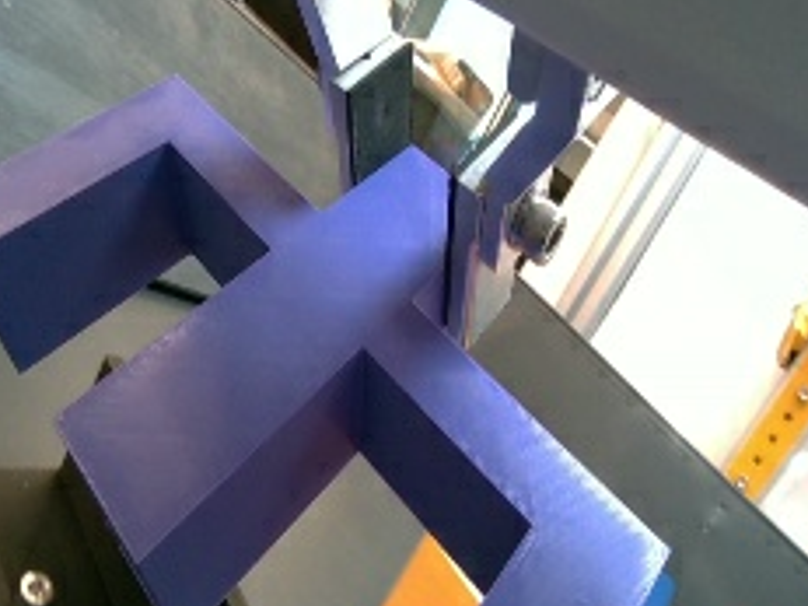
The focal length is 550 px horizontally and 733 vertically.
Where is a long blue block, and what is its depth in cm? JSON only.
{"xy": [204, 450], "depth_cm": 10.0}
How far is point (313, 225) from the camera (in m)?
0.13
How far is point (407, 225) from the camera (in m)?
0.13
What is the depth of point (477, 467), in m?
0.10
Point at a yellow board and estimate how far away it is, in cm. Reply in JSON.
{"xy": [431, 600], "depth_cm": 25.8}
